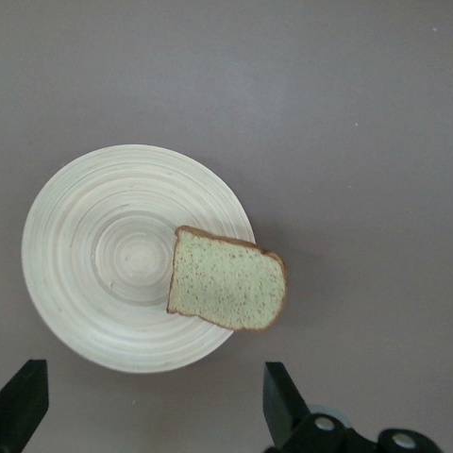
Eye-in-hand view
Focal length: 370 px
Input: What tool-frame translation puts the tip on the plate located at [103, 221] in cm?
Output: Getting the fingertips onto the plate requires moving 9.0 centimeters to the left, 4.7 centimeters up and 31.5 centimeters forward.
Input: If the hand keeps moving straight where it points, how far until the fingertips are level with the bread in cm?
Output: Only counting the approach direction, the bread is forward of the fingertip plane by 27.4 centimeters.
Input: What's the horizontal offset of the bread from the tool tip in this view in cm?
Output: The TCP must translate sideways to align with the bread, by 6.8 centimeters to the right.
